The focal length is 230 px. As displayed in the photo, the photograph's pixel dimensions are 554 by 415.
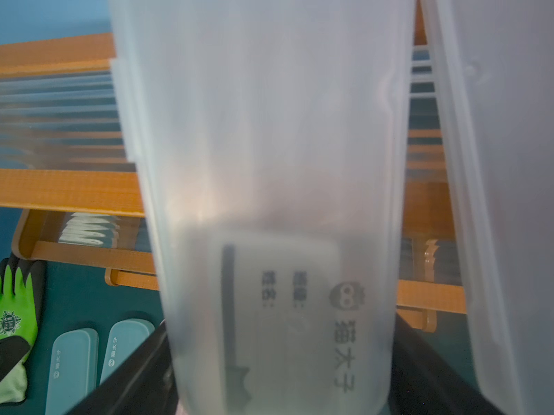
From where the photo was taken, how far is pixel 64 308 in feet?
1.409

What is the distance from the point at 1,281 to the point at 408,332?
0.691 meters

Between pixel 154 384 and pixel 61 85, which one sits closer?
pixel 154 384

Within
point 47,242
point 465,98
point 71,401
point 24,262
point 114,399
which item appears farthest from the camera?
point 24,262

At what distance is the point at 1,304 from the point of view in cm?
43.5

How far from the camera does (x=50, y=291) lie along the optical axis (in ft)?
1.451

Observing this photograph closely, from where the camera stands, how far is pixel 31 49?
6.53 inches

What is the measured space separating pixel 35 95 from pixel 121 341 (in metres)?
0.366

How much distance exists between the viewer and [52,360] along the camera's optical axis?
0.400m

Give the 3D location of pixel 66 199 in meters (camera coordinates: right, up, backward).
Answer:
(-0.105, 0.004, -0.114)

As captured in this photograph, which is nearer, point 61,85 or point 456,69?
point 456,69

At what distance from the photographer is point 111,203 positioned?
0.109 meters

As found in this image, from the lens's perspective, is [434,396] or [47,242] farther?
[47,242]

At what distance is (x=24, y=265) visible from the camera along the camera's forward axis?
0.442m

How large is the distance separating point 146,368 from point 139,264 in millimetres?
204

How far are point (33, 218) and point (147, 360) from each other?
1.051 ft

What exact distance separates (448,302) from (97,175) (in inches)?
10.52

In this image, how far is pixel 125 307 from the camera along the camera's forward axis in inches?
16.14

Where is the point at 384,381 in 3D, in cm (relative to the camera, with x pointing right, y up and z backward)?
(3.5, -5.3, -7.8)

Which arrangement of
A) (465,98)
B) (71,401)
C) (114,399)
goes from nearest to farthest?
(114,399) → (465,98) → (71,401)

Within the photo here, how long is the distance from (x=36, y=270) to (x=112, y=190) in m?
0.522

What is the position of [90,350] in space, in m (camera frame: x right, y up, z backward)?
(-0.315, -0.225, -0.394)

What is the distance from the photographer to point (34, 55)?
0.164 metres
